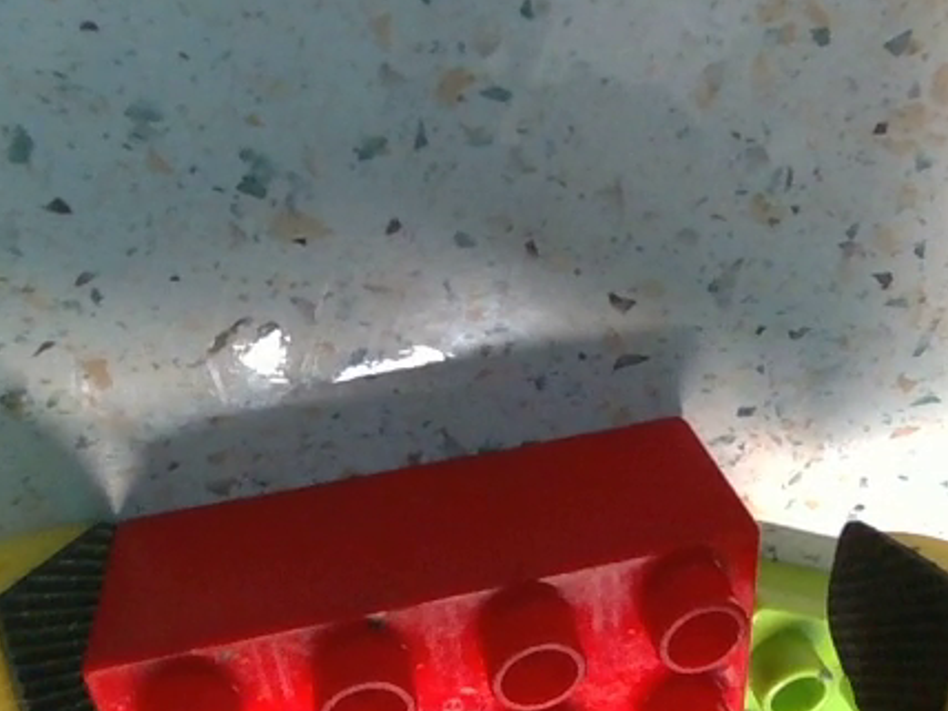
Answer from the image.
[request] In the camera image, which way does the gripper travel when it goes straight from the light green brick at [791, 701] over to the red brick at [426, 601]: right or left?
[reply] left
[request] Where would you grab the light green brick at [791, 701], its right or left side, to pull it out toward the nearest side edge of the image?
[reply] right
